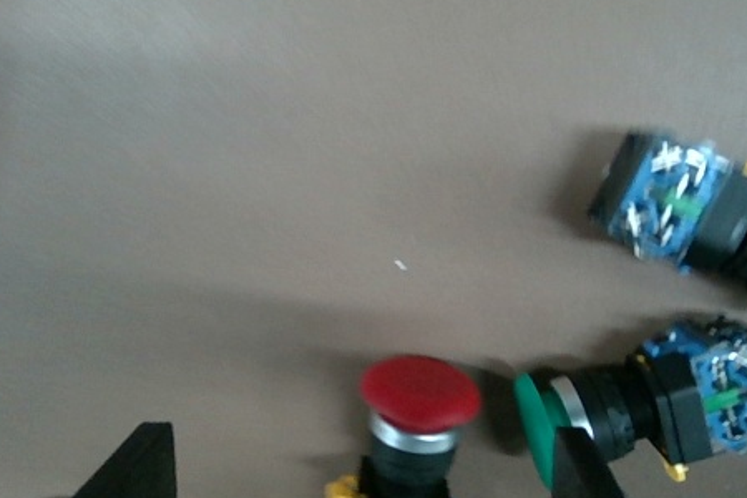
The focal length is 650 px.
1. Can the hand, opened 60 mm, get around the red-capped button?
a) No
b) Yes
b)
2. Where along the depth axis is the red-capped button, counting from the camera?
a) 313 mm
b) 200 mm
b)
